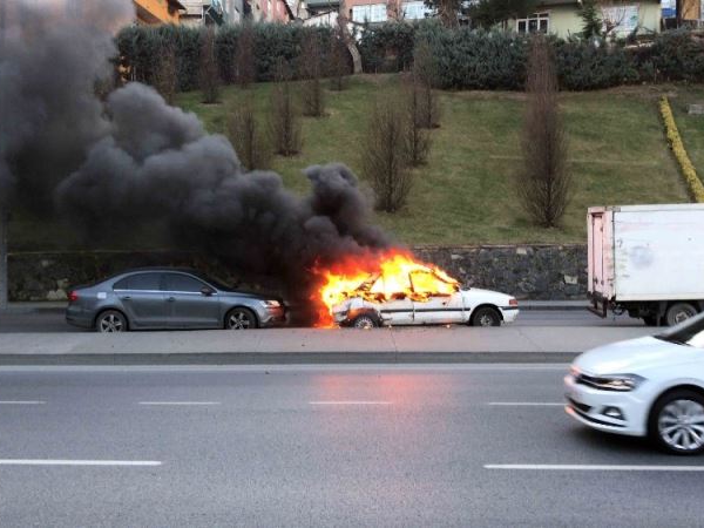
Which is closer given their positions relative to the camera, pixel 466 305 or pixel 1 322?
pixel 466 305

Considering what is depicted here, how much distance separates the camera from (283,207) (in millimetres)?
18164

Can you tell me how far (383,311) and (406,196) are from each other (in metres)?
13.1

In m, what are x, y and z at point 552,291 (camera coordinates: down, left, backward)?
(0.78, -5.64, -22.33)

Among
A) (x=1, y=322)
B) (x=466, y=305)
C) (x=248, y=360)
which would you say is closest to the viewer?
(x=248, y=360)

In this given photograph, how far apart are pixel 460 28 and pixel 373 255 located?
88.2ft

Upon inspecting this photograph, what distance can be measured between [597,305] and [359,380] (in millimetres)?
8226

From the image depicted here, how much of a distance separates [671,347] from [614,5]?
4499 cm

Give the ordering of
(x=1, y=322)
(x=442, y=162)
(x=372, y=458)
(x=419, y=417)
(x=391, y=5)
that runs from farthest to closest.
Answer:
(x=391, y=5) → (x=442, y=162) → (x=1, y=322) → (x=419, y=417) → (x=372, y=458)

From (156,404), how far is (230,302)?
20.0 feet

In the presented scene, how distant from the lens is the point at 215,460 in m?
5.83

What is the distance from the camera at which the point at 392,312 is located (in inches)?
548

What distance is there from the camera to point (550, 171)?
82.2 feet

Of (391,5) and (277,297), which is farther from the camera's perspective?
(391,5)

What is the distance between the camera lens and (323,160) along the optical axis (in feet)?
95.5

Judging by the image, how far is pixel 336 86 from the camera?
38.1m

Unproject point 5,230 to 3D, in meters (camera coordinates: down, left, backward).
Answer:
(-0.84, 8.76, -19.77)

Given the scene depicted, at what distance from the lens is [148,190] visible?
60.7ft

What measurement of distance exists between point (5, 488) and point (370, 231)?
1303cm

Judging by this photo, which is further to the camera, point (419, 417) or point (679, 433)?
point (419, 417)

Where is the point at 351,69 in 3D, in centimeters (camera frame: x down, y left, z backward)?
(-1011, 3, -4100)

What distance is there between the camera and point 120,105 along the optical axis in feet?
69.2

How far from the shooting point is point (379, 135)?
26.2 metres
